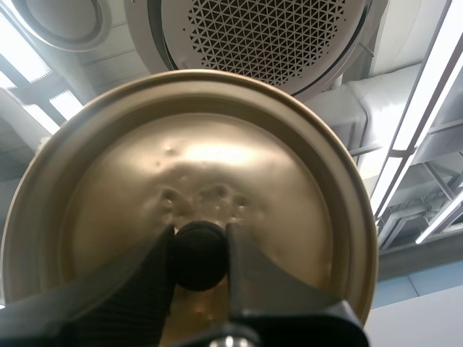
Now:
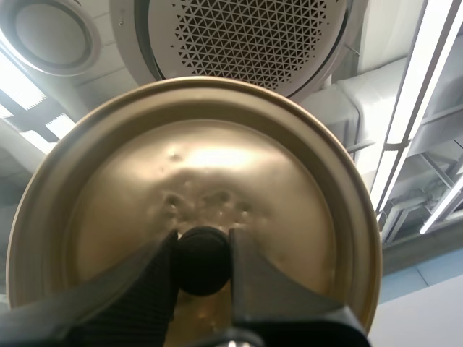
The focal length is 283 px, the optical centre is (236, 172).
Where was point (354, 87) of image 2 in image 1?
[365, 89]
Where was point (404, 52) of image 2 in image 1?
[419, 58]
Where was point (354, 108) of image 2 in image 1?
[362, 110]
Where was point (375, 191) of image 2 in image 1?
[375, 197]
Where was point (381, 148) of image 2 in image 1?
[386, 154]
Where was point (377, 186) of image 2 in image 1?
[378, 191]
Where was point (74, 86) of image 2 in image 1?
[81, 64]
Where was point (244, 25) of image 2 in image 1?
[259, 14]
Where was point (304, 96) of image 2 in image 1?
[314, 93]
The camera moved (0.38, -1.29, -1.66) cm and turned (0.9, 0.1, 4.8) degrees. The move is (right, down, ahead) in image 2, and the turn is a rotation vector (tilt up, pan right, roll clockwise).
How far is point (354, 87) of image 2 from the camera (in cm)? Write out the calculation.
Match in image 1: (365, 89)
Lens distortion: small
Without the rotation = (365, 89) rotated by (-0.9, -0.1, -4.8) degrees = (357, 83)
Parallax in y = 83 - 87 = -4 px, too small to triangulate
Depth by eye ≈ 182.2 cm
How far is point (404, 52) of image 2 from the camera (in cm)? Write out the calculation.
Match in image 1: (419, 58)
Lens distortion: small
Without the rotation = (419, 58) rotated by (-0.9, -0.1, -4.8) degrees = (407, 49)
Parallax in x = 407 - 404 = 3 px, too small to triangulate
Depth by eye ≈ 181.8 cm
